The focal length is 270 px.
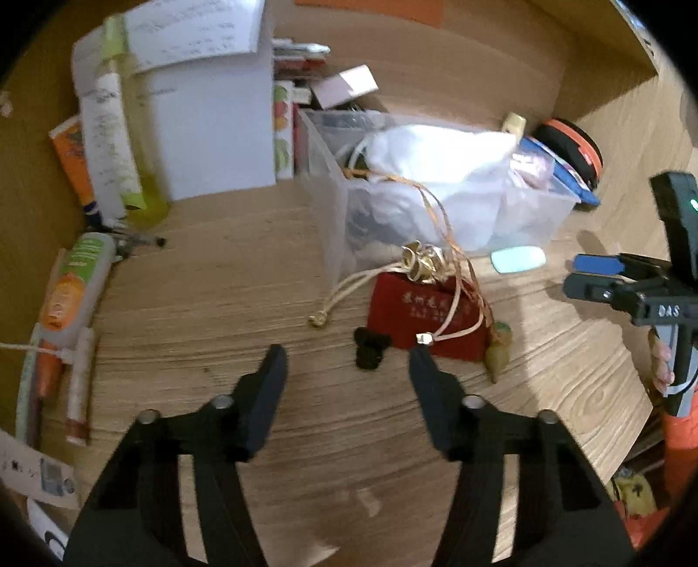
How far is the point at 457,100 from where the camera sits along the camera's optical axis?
33.8 centimetres

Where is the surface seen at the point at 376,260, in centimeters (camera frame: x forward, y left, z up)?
(17.5, -1.8, 1.5)

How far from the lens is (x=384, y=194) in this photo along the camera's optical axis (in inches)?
5.11

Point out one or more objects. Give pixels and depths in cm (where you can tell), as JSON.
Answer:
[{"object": "white cloth bag", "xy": [440, 174], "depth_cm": 15.1}, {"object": "desk", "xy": [261, 270], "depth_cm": 18.3}, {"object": "small black clip", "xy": [368, 351], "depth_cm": 14.1}, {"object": "tall bottle", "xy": [113, 144]}, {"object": "red pouch", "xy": [425, 314], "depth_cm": 15.5}]

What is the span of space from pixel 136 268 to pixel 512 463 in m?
0.300

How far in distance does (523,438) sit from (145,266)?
254mm

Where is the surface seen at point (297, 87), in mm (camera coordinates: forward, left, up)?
(209, 51, 192)

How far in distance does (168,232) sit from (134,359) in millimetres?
125

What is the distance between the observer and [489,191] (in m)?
0.150

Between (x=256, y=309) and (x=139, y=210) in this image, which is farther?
(x=139, y=210)

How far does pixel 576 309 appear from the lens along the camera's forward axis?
0.615 ft

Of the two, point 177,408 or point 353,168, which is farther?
point 353,168

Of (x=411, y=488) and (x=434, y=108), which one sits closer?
(x=411, y=488)

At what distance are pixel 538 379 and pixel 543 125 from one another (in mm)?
484

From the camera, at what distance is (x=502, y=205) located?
0.543ft

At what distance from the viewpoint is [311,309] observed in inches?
6.53

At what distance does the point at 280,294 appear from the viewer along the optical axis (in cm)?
17.1

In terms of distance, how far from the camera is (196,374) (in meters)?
0.128
